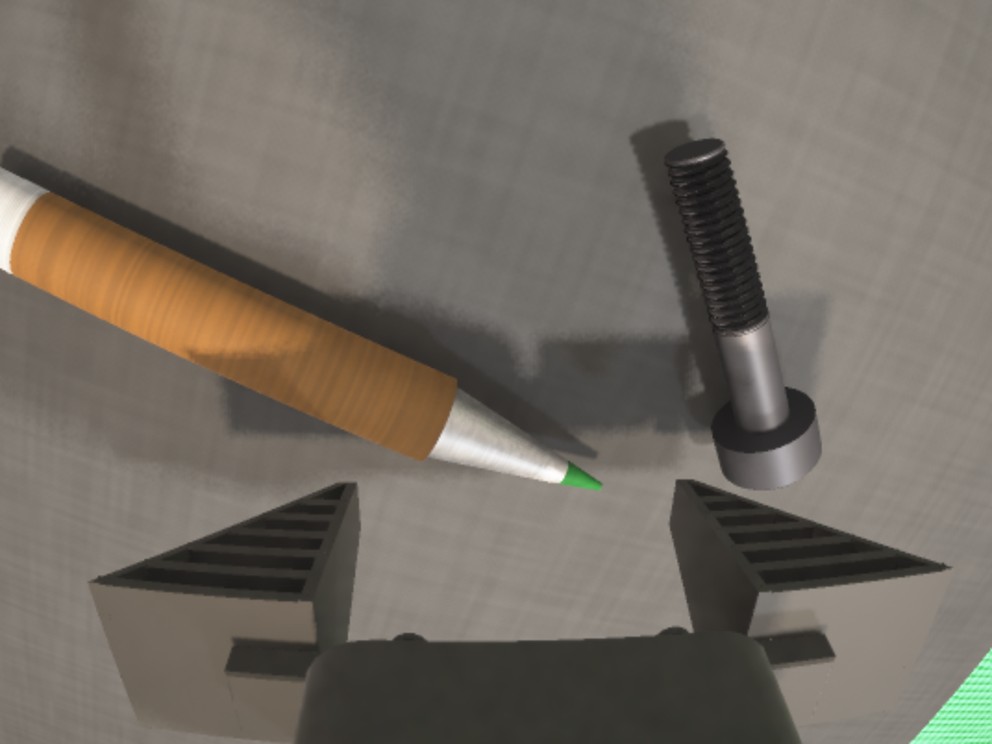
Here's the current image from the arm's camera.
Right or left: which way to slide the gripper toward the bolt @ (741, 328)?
right

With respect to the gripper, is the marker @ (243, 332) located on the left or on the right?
left

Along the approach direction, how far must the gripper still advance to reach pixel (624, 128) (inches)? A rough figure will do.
about 1 in

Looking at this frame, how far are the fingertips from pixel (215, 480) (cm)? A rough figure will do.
about 7 cm

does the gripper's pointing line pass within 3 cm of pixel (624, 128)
no

